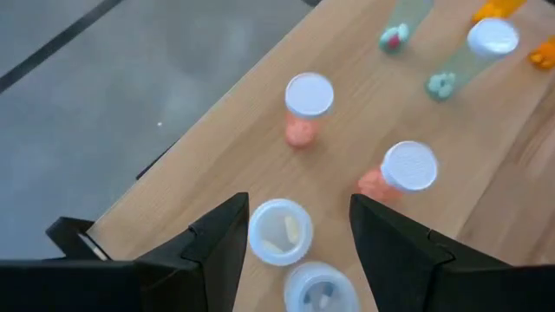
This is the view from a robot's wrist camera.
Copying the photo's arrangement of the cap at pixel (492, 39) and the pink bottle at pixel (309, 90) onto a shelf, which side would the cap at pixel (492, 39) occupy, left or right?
right

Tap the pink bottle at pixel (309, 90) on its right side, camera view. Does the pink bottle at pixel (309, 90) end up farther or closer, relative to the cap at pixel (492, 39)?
farther

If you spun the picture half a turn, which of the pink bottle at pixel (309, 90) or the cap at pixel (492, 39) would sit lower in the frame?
the cap

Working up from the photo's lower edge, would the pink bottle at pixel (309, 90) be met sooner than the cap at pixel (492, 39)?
yes

